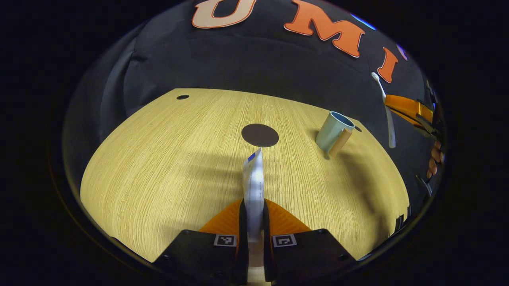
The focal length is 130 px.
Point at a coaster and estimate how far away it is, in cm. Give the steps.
Location: (260, 135)
Edge pixels: (241, 130), (278, 140)
Size in the image = √((278 − 241)² + (140 − 130)²) = 38 px
Actual size ≈ 9.5 cm
Depth = focal length × actual size ÷ size in the image = 130 × 9.5 ÷ 38 = 32.5 cm
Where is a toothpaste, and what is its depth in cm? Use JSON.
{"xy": [253, 178], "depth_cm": 13.4}
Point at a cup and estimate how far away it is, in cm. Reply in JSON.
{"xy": [333, 129], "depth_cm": 25.7}
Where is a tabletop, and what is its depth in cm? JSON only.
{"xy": [158, 159], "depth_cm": 19.9}
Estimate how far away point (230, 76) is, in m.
0.458
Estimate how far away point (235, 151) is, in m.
0.255
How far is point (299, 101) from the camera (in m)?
0.553
